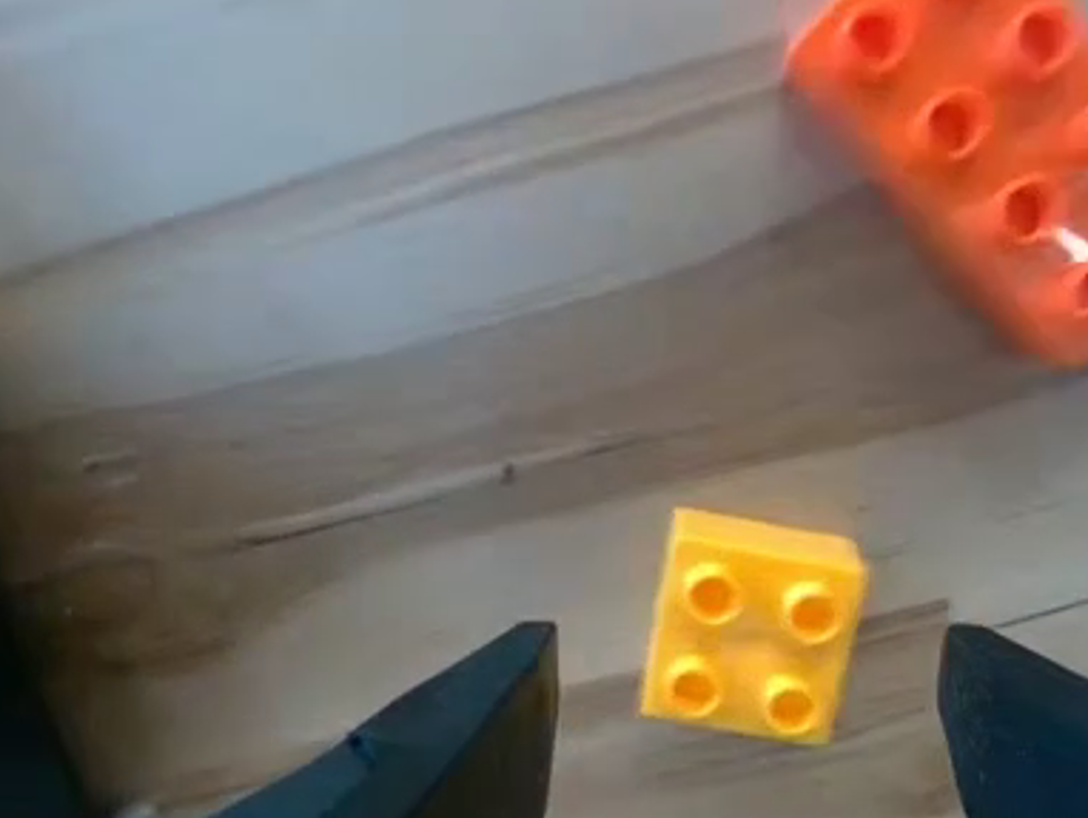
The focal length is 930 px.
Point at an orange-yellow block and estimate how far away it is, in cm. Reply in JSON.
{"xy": [761, 597], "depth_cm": 14.4}
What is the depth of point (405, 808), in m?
0.063
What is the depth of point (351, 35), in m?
0.140
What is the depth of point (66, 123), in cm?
14.4
